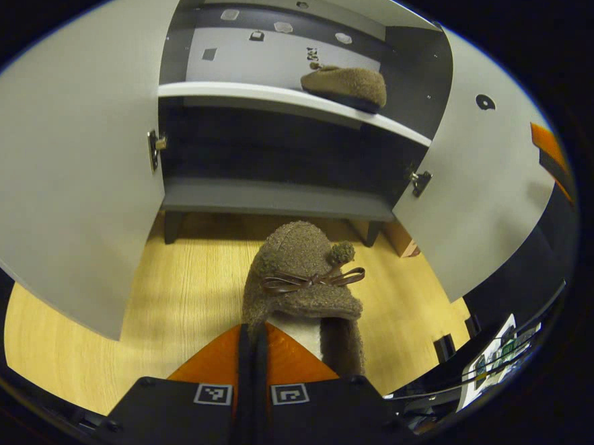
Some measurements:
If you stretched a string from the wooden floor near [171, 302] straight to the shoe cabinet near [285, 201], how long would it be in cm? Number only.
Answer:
28.7
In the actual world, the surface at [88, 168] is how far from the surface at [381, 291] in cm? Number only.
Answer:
53.4
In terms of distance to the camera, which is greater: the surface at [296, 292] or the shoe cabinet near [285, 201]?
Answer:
shoe cabinet near [285, 201]
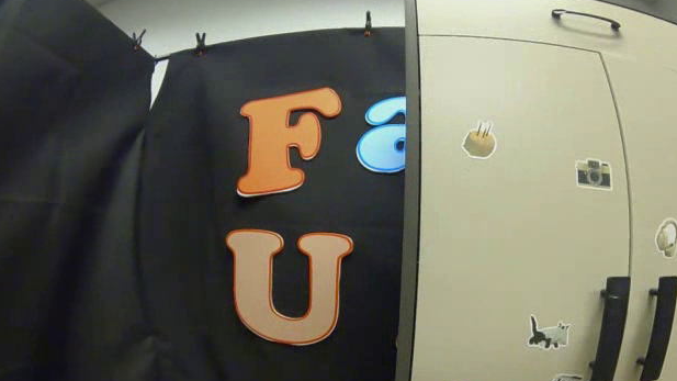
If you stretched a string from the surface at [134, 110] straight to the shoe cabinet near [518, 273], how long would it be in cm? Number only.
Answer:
110.6
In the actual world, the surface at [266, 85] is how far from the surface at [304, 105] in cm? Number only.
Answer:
16.6
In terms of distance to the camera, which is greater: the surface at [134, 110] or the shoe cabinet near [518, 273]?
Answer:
surface at [134, 110]
